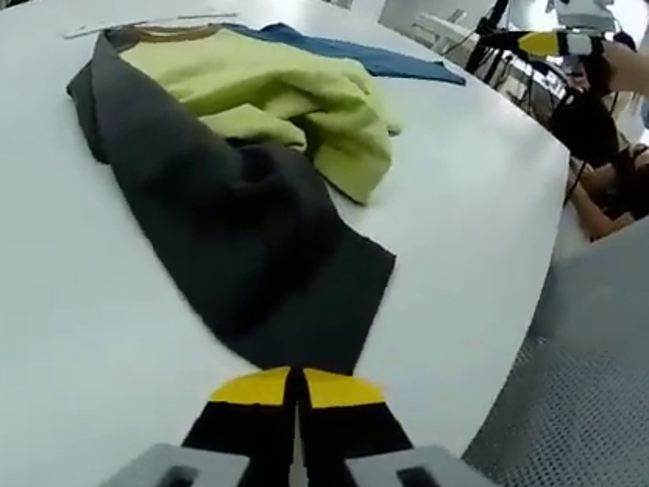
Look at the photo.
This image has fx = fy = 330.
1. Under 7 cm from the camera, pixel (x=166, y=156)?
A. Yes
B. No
B
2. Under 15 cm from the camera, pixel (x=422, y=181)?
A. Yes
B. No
B
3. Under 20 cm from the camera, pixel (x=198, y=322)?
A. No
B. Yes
B
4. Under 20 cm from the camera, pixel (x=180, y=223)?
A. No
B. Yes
B
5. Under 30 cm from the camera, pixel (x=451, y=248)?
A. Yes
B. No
A
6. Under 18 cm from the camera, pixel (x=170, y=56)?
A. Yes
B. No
B
